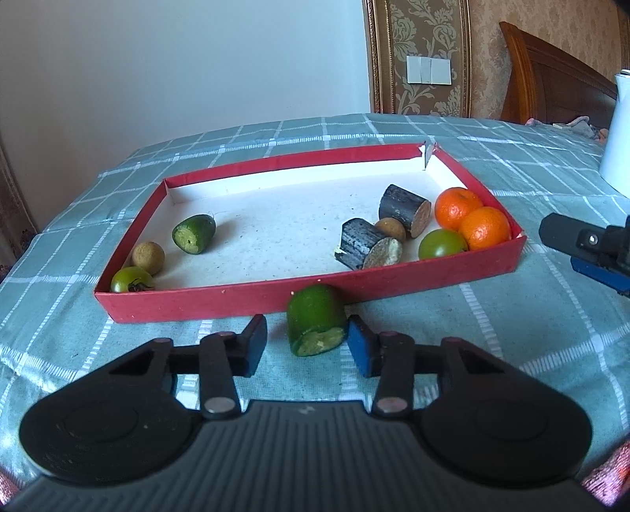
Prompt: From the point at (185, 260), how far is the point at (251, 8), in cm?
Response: about 75.5 centimeters

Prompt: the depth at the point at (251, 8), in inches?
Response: about 23.1 inches

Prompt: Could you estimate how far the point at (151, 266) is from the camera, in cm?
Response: about 21.0 centimeters

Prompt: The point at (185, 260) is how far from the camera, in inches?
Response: about 9.3 inches

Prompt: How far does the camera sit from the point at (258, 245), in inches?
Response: about 9.5 inches

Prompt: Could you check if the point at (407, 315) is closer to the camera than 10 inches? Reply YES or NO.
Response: YES

